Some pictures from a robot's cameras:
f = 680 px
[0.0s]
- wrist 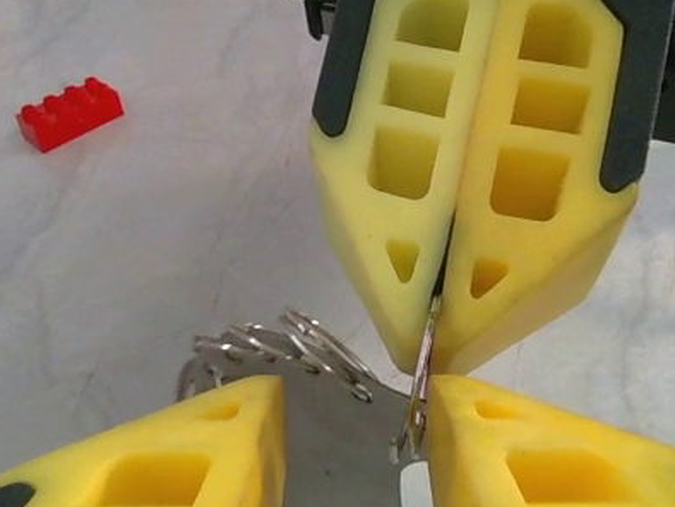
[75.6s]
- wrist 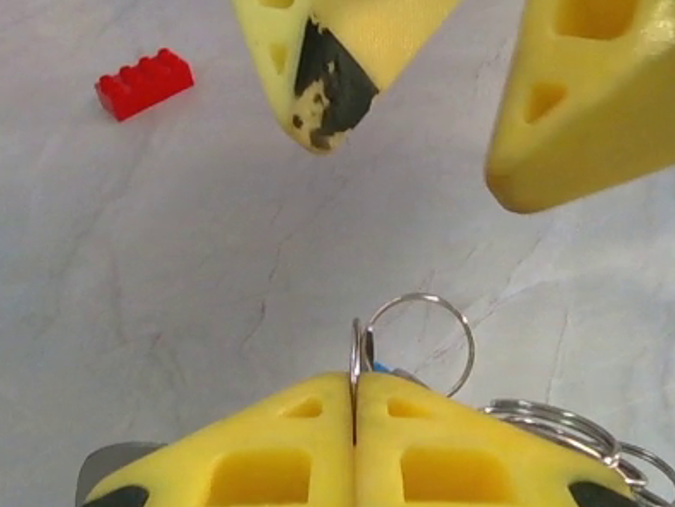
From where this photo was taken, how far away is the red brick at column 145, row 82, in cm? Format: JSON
{"answer_cm": 48.8}

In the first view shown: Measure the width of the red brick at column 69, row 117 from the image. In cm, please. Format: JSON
{"answer_cm": 3.6}

